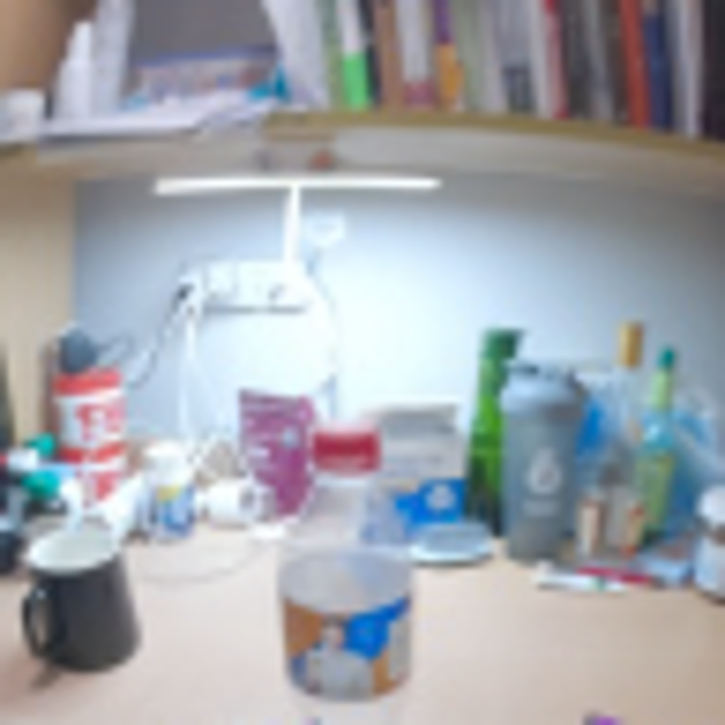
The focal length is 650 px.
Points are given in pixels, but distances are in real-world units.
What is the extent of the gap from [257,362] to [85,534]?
459 mm

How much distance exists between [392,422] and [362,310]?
24.2 cm

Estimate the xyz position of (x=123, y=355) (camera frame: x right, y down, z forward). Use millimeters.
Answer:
(-366, -22, 952)

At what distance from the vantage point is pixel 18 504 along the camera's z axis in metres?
0.708

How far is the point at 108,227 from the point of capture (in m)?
0.927

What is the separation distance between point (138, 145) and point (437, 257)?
1.516ft

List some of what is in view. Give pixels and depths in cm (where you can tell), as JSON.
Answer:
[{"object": "dark mug", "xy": [85, 601], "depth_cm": 48.1}, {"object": "clear plastic water bottle", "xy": [347, 661]}]

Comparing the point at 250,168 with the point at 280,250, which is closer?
the point at 250,168

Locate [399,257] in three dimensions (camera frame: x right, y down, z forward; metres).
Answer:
(0.050, -0.152, 0.933)

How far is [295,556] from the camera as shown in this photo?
0.942 feet

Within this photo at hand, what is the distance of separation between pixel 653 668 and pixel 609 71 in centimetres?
59.1

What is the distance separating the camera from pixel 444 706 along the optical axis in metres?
0.455

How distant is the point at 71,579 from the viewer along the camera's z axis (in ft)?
1.560

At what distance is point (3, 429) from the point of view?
789 mm

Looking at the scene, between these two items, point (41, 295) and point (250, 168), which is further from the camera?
point (41, 295)

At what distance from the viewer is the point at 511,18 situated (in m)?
0.610

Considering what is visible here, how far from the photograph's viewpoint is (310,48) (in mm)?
634

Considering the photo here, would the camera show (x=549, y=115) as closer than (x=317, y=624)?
No
